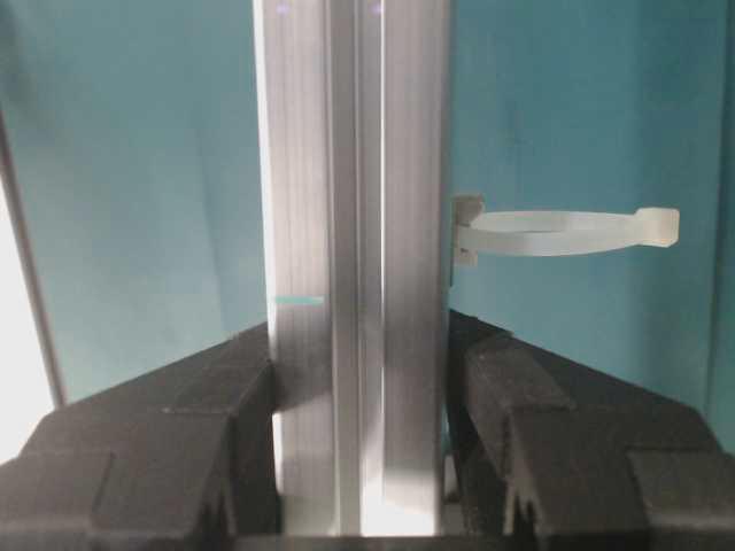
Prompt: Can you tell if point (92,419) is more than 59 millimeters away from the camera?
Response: yes

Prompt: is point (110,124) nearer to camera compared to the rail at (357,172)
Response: no

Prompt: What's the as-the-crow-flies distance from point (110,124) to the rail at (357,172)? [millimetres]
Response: 420

